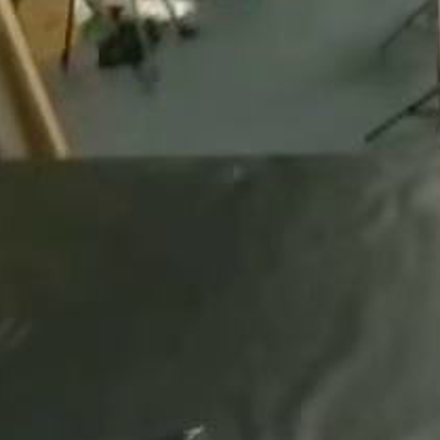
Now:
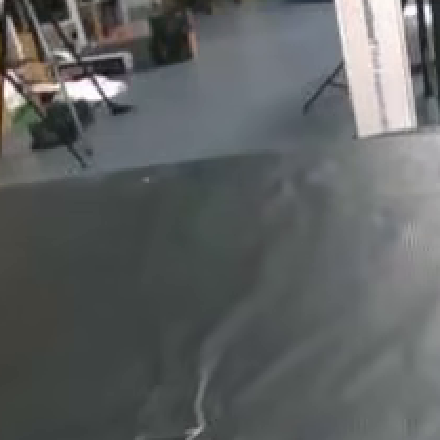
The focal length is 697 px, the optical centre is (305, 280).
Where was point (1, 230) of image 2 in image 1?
[77, 215]
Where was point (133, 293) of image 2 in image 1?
[220, 326]
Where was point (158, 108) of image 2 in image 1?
[229, 35]
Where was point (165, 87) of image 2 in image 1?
[237, 12]
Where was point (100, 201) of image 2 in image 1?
[183, 192]
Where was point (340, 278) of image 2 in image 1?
out of view
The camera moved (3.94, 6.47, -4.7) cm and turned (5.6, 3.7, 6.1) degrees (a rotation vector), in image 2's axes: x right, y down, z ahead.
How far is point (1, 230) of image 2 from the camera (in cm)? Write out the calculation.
Match in image 1: (77, 215)
Lens distortion: small
Corrected for the turn = (77, 215) rotated by (-5.6, -3.7, -6.1) degrees = (25, 310)
Shift in y = 310 - 230 = 80 px
Pixels from centre = 310 - 280 = 30 px
Depth = (focal length × move down - pixels from centre × move ahead) / shift = (697 × 6.47 - 30 × (-4.7)) / 80 = (4509.59 - (-141)) / 80 = 4650.59 / 80 = 58.1 cm
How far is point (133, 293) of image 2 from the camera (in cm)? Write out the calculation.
Match in image 1: (220, 326)
Lens distortion: small
Corrected for the turn = (220, 326) rotated by (-5.6, -3.7, -6.1) degrees = (182, 407)
Shift in y = 407 - 293 = 114 px
Pixels from centre = 407 - 280 = 127 px
Depth = (focal length × move down - pixels from centre × move ahead) / shift = (697 × 6.47 - 127 × (-4.7)) / 114 = (4509.59 - (-596.9)) / 114 = 5106.49 / 114 = 44.8 cm
